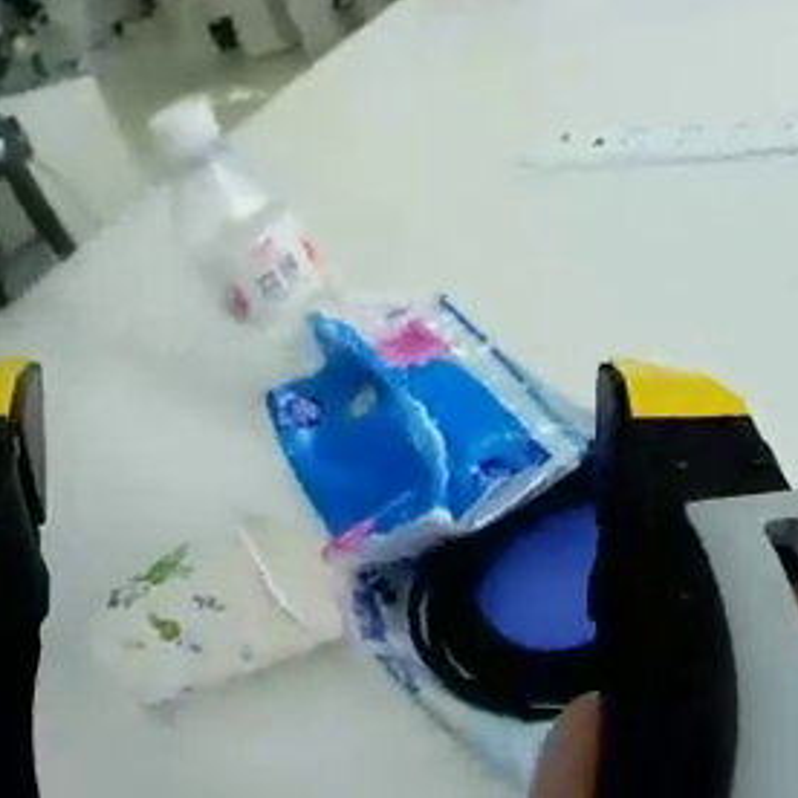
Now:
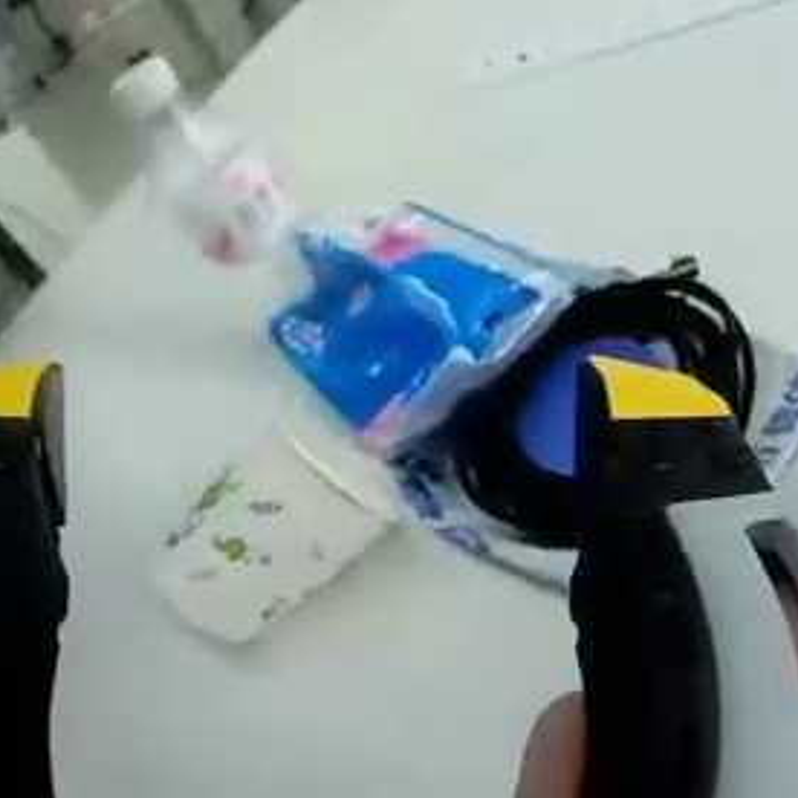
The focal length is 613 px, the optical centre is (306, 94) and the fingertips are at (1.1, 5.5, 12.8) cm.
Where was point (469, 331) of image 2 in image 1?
[463, 473]
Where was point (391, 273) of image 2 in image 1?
[400, 383]
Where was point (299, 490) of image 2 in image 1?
[244, 593]
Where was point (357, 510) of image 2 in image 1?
[294, 625]
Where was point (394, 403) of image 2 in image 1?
[365, 525]
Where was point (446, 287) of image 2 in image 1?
[451, 417]
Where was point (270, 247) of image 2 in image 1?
[285, 315]
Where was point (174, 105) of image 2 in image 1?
[211, 153]
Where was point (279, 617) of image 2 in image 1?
[200, 693]
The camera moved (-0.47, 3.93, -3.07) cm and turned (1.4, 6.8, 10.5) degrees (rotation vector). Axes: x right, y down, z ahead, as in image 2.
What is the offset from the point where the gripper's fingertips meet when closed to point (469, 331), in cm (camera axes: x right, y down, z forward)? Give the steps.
In image 1: (463, 473)
Lens distortion: too large to triangulate
Depth ≈ 20.7 cm
Right of the camera ≈ 6.0 cm
Down from the camera ≈ 8.7 cm
Offset = (right, down, depth) − fingertips = (6.0, 8.7, 20.7) − (1.1, 5.5, 12.8) = (4.9, 3.2, 7.9) cm
Between the fingers? no
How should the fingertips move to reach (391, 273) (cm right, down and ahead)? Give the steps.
In image 1: (400, 383)
Lens distortion: too large to triangulate
Depth ≈ 25.3 cm
Right of the camera ≈ 3.6 cm
Down from the camera ≈ 7.7 cm
Offset = (right, down, depth) − fingertips = (3.6, 7.7, 25.3) − (1.1, 5.5, 12.8) = (2.5, 2.2, 12.5) cm
Between the fingers? no
